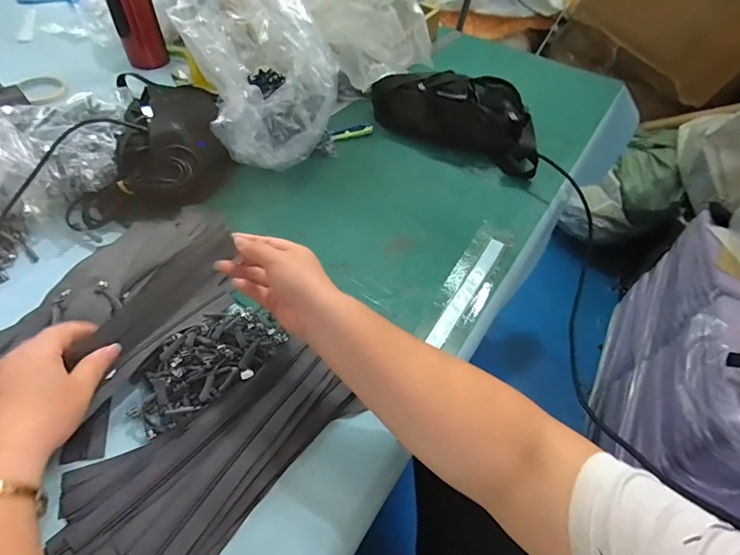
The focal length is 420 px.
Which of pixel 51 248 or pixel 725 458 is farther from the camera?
pixel 725 458

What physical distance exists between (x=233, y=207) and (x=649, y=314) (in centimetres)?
110.9

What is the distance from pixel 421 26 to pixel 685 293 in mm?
870

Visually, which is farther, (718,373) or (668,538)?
(718,373)

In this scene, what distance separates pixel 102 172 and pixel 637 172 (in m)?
1.48

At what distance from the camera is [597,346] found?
133.4 cm

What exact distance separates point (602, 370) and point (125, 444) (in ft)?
4.23

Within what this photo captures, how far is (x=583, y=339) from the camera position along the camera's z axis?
4.410 feet

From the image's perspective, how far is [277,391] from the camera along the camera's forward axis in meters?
0.44

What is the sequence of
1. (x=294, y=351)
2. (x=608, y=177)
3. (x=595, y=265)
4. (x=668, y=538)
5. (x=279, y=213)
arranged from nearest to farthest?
(x=668, y=538) → (x=294, y=351) → (x=279, y=213) → (x=608, y=177) → (x=595, y=265)

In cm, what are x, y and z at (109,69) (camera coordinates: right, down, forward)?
(-53.2, -42.6, 86.6)

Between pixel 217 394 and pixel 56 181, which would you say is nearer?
pixel 217 394

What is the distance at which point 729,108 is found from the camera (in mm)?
1287

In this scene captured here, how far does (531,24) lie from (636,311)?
116.4 cm

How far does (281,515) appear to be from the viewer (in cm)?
37.2

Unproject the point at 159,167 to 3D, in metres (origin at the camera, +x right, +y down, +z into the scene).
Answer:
(-0.285, -0.149, 0.572)

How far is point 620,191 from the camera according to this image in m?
1.40

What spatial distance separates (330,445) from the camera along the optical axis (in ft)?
1.37

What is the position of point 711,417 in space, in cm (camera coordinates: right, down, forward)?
(58.9, 24.2, 73.1)

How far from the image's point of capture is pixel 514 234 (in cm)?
60.6

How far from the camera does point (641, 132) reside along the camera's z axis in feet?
4.55

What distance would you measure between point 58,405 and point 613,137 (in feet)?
4.22

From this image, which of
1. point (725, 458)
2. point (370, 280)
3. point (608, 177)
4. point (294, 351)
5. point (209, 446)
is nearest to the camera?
point (209, 446)
